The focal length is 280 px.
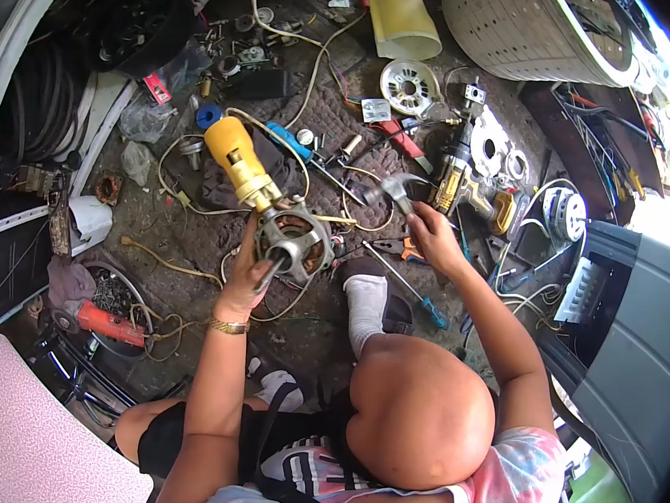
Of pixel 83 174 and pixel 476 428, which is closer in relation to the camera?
pixel 476 428

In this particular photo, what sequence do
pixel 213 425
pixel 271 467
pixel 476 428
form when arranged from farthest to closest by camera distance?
pixel 213 425
pixel 271 467
pixel 476 428

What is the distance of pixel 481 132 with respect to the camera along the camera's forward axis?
483 mm

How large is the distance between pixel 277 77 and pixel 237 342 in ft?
1.47

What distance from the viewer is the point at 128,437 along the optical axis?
30.3 centimetres

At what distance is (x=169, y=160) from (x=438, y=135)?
0.58 m

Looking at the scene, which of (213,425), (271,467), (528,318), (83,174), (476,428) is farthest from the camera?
(528,318)

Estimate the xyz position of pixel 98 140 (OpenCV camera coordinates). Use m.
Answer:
(-0.526, -0.265, 0.434)

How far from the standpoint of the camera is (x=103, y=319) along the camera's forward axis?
50.2 centimetres

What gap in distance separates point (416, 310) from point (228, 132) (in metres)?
0.55

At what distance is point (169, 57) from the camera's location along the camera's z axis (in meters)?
0.38

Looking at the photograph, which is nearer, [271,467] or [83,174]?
[271,467]

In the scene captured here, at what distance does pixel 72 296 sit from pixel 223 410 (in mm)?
571

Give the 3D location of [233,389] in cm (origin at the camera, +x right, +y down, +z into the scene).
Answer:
(-13.1, 18.5, 32.6)

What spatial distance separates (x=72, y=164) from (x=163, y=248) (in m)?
0.33

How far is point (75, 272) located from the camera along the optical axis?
497 mm

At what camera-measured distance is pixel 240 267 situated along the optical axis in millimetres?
318

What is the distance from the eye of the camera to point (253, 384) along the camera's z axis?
61.8 cm

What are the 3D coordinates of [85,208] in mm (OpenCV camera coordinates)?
(-536, -100, 428)

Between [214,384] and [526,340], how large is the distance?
0.42m

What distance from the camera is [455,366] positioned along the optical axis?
208mm

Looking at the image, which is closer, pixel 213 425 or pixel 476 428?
pixel 476 428

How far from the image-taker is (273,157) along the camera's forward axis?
18.83 inches
